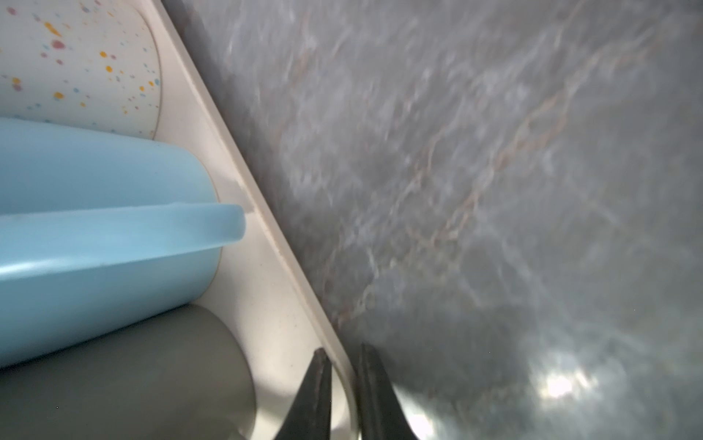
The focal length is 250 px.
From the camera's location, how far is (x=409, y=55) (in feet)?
0.274

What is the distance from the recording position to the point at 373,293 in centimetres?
9.2

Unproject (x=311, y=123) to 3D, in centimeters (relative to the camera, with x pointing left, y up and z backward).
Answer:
(1.3, 3.6, -9.9)

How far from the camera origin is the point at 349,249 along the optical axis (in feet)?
0.312

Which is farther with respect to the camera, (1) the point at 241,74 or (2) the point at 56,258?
(1) the point at 241,74

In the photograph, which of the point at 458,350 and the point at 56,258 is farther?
the point at 458,350

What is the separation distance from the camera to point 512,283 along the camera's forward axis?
0.246 ft

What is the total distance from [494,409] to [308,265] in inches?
3.09

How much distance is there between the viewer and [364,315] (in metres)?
0.094

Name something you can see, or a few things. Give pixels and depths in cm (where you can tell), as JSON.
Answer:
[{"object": "light blue mug", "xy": [95, 236], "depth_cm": 5.8}, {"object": "speckled mug", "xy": [76, 65], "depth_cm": 10.1}, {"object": "grey mug", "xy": [133, 373]}]

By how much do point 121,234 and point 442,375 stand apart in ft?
0.340

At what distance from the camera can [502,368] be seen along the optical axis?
0.253 feet

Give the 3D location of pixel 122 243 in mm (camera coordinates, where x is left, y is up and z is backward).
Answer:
(55, -6, -61)

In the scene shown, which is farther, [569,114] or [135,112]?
[135,112]

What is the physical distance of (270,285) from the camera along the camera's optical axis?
10.6 centimetres

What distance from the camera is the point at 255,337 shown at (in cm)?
11.2

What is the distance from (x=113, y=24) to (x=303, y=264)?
13.3cm

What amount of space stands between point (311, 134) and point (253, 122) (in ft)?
0.102
